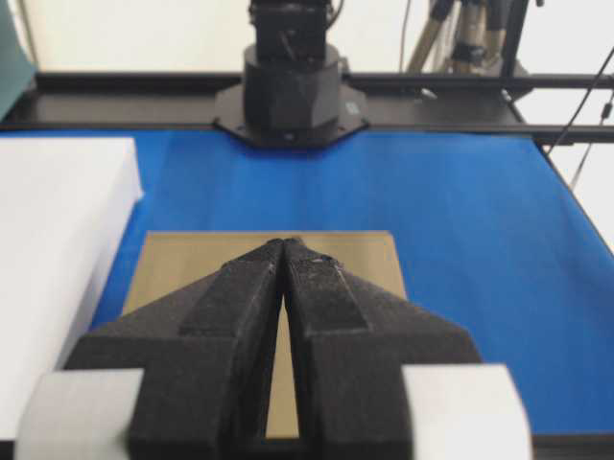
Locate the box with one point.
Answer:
[172,268]

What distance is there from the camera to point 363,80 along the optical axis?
2.660 feet
